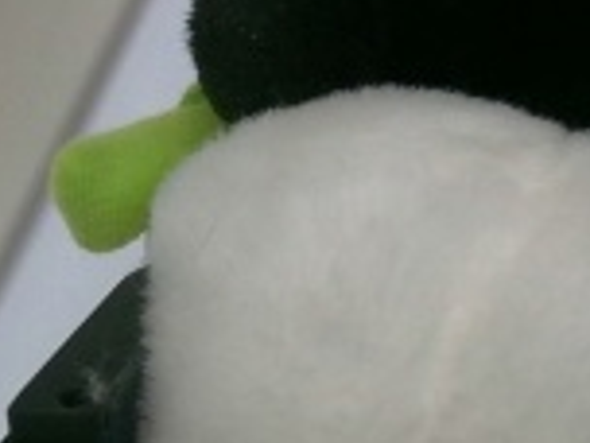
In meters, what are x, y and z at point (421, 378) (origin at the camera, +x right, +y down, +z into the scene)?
(0.010, 0.013, 0.068)

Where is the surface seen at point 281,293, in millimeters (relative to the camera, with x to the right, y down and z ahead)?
(-1, 6, 74)

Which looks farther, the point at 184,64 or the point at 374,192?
the point at 184,64

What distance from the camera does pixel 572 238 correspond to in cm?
7.0

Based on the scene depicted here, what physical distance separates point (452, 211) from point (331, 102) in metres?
0.02

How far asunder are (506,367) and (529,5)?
4.8 centimetres

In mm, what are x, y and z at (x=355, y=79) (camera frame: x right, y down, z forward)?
(6, -14, 85)

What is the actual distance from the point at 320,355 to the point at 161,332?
16 millimetres

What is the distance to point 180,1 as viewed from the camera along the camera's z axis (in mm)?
276

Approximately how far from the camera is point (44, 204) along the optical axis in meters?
0.26

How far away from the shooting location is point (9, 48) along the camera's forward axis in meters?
0.23

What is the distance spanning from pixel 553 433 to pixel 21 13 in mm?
201

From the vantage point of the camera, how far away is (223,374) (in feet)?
0.24

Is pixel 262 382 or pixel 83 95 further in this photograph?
pixel 83 95

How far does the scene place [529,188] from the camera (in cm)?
7.2

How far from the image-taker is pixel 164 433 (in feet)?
0.24

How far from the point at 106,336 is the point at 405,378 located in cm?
3.2

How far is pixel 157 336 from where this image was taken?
0.08 m

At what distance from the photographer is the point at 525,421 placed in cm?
6.5
